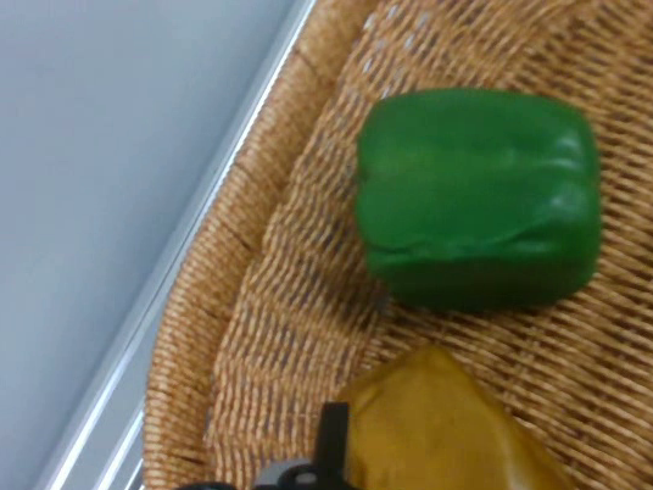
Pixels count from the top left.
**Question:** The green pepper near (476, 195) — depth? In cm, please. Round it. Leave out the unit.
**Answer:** 23

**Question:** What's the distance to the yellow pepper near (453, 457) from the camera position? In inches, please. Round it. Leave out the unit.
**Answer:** 9

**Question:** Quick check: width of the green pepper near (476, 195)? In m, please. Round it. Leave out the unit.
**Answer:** 0.08

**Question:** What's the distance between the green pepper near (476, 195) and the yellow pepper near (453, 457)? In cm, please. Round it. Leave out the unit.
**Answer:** 8

